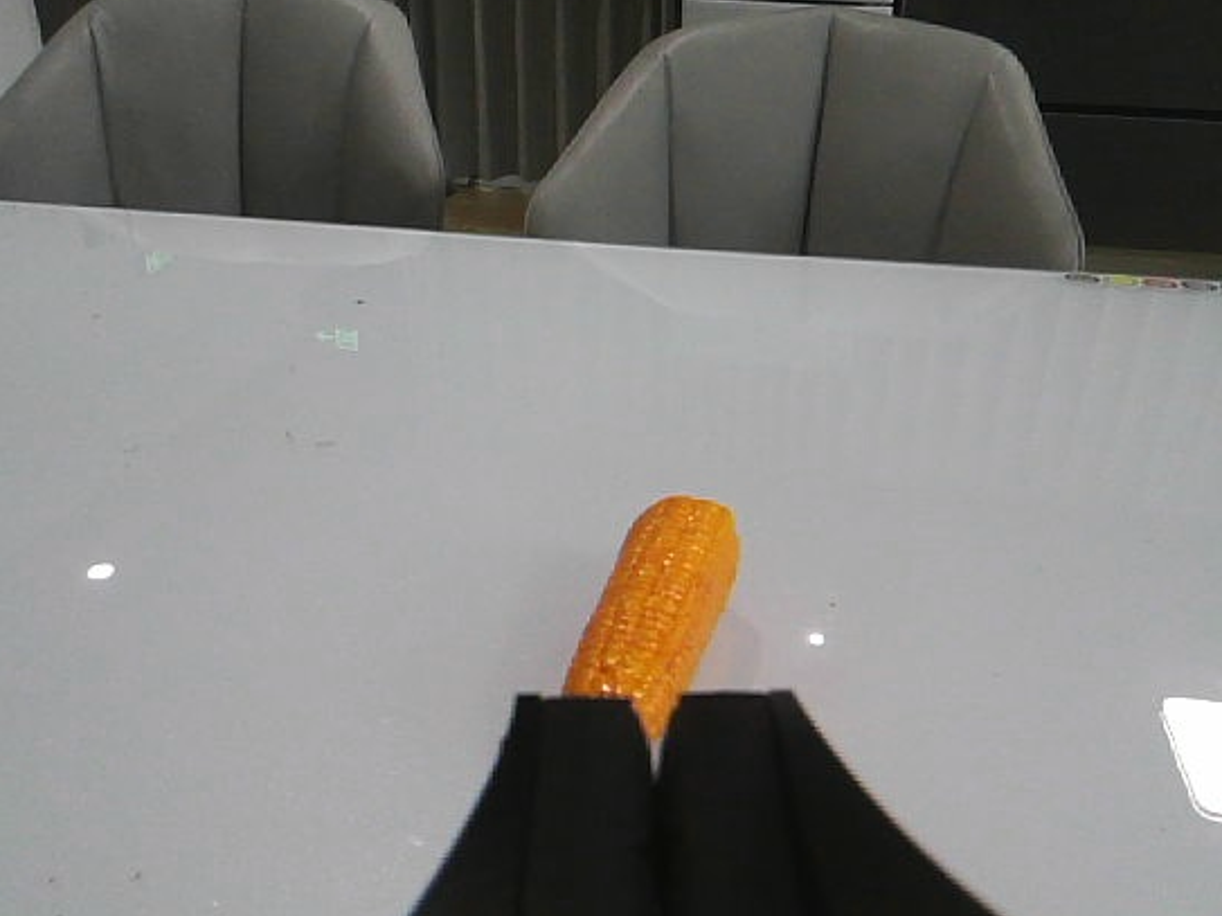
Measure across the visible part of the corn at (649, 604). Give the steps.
Actual size ≈ 4.1 cm
Endpoints: (607, 585), (711, 632)
Size in pixels = sqrt((711 - 607)^2 + (632 - 585)^2) = 114 px
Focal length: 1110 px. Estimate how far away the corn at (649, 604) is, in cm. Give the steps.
Distance from the camera = focal length * actual size / size in pixels = 1110 * 4.1 / 114 = 39.9 cm
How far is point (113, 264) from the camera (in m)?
0.828
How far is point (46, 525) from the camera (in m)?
0.491
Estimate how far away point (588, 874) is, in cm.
7.8
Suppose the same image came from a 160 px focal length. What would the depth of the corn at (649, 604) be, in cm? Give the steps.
Distance from the camera = focal length * actual size / size in pixels = 160 * 4.1 / 114 = 5.8 cm
